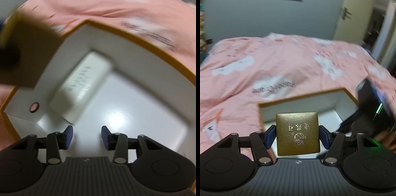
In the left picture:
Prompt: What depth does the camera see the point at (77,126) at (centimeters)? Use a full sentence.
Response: The distance between the lens and the point at (77,126) is 18.6 cm.

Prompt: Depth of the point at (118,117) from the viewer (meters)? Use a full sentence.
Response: The depth of the point at (118,117) is 0.182 m.

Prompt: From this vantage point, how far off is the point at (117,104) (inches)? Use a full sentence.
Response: The point at (117,104) sits 7.4 in from the camera.

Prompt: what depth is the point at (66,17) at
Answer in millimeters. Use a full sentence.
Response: Seen from the camera, the point at (66,17) lies at a depth of 266 mm.

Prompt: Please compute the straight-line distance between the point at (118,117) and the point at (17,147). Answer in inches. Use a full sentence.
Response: In the real scene, the point at (118,117) and the point at (17,147) are separated by 6.0 in, point to point.

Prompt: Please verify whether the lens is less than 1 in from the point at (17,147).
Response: no

